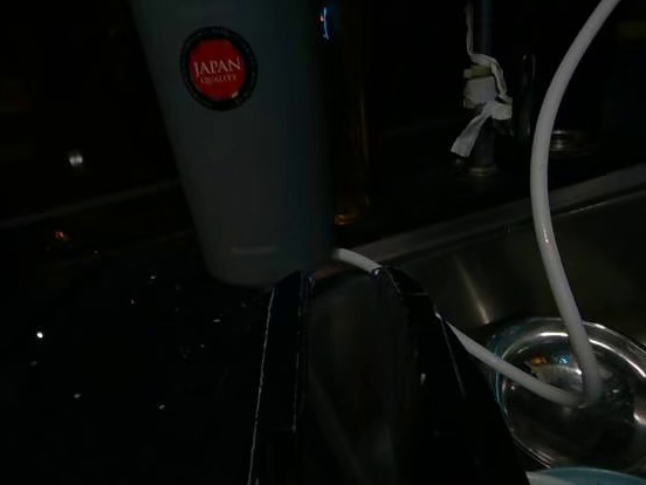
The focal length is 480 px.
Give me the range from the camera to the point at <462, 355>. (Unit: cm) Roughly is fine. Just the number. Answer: 8
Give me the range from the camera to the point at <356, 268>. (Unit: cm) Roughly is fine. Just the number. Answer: 41
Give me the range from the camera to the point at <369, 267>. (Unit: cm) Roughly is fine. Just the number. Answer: 40
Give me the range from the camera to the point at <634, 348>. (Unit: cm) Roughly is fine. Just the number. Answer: 44
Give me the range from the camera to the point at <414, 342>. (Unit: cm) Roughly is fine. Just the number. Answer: 8
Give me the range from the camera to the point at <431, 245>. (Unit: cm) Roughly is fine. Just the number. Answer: 43
